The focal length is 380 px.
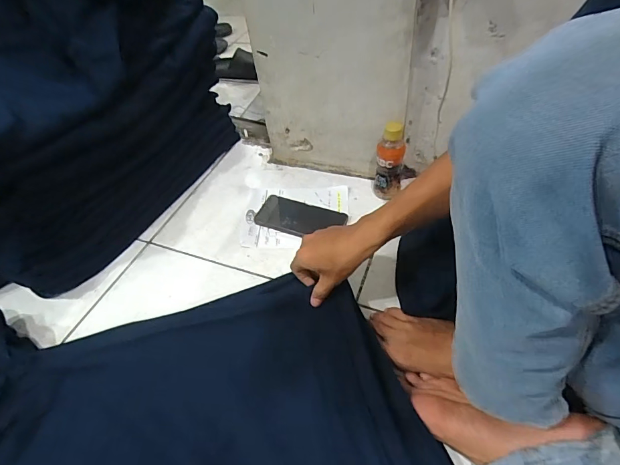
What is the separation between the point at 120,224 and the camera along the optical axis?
0.680 m

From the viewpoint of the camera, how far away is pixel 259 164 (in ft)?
2.781

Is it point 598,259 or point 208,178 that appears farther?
point 208,178

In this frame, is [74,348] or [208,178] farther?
[208,178]

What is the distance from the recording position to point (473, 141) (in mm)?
209

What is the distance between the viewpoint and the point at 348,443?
0.444 m

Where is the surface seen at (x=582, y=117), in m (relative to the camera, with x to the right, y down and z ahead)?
(0.115, -0.049, 0.160)

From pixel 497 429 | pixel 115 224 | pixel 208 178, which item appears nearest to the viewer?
pixel 497 429

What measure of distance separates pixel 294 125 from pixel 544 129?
2.001ft

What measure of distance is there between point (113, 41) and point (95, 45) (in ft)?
0.110

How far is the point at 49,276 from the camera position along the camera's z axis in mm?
599

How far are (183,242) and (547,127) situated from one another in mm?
633

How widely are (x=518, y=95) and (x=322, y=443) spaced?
414 millimetres

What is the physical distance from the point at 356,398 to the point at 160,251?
1.404ft

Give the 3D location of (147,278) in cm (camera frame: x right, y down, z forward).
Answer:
(-28.1, 7.8, 64.1)

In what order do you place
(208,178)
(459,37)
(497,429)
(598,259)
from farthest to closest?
(208,178) > (459,37) > (497,429) > (598,259)

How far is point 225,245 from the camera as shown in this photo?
68.5 centimetres

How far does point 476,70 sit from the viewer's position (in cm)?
58.3

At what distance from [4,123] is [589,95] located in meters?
0.609

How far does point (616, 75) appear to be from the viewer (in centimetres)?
15.5

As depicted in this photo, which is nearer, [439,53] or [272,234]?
[439,53]

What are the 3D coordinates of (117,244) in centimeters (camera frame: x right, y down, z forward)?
(-35.6, 2.1, 68.2)

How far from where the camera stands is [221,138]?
0.869m
